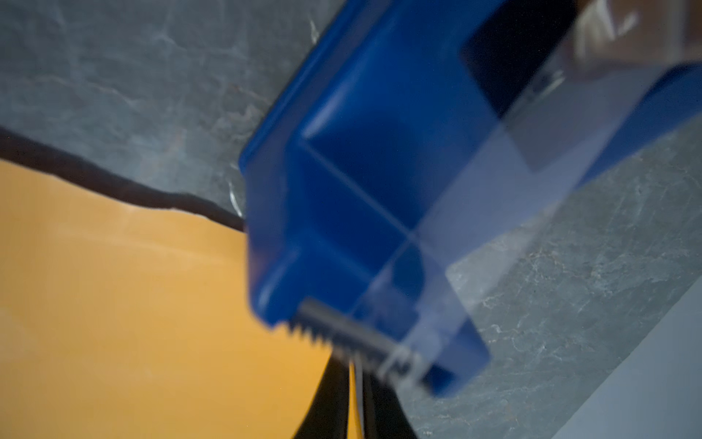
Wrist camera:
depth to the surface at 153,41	6.7 centimeters.
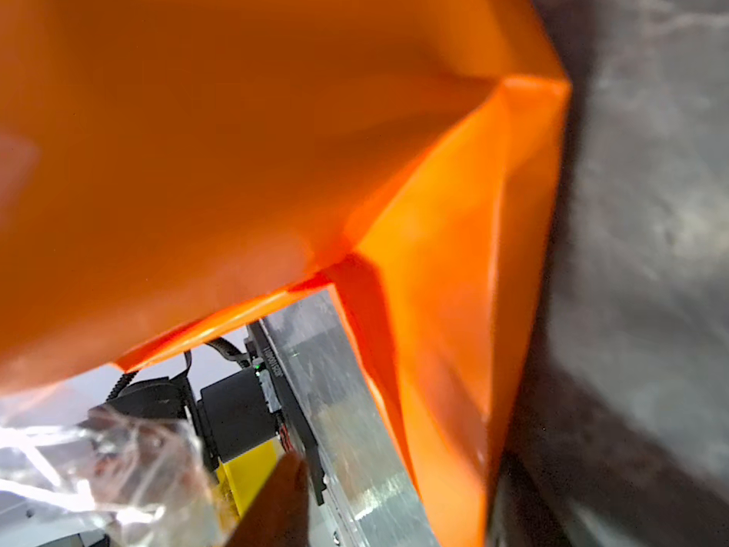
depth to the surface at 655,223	5.2 centimeters.
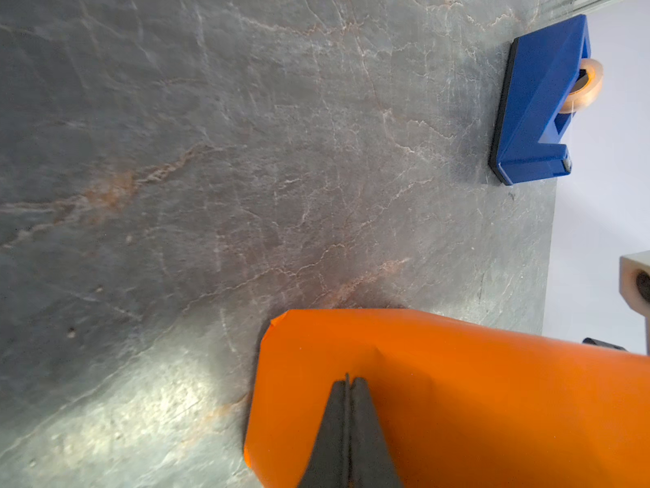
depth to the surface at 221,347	13.2 centimeters.
